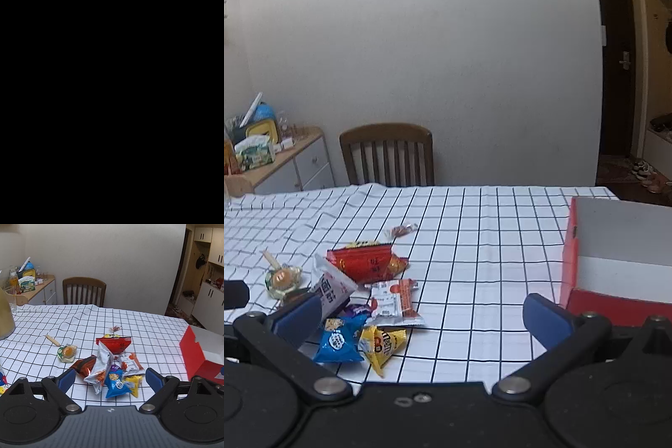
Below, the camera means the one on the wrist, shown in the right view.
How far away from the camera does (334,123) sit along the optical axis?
50.97 inches

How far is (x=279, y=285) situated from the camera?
0.431 m

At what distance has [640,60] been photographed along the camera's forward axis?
7.296ft

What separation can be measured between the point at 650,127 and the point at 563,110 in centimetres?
195.3

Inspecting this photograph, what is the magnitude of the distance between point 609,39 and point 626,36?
0.653ft

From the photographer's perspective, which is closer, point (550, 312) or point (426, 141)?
point (550, 312)

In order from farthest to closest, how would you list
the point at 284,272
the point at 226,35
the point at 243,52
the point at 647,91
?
the point at 647,91 > the point at 243,52 > the point at 226,35 > the point at 284,272

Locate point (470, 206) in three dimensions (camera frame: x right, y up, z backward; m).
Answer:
(0.047, 0.036, -0.653)

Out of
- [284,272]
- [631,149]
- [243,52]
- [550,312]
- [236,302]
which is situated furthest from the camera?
[631,149]

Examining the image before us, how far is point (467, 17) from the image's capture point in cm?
104.6

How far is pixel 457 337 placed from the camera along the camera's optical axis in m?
0.370

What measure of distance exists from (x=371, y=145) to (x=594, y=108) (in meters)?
1.006

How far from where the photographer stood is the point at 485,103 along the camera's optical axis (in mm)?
1230

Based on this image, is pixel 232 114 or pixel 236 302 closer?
pixel 236 302

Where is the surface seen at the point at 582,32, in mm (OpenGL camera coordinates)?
(575, 788, -1033)

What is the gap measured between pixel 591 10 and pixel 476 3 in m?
0.483

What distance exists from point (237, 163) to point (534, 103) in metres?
1.160

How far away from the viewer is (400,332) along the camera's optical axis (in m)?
0.357

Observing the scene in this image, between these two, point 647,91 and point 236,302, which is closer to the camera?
point 236,302

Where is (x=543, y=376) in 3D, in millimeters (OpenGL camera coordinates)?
(22, -34, -61)

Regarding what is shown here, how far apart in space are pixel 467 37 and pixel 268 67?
916mm

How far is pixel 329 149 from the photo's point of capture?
53.45 inches

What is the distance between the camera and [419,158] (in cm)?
128.2
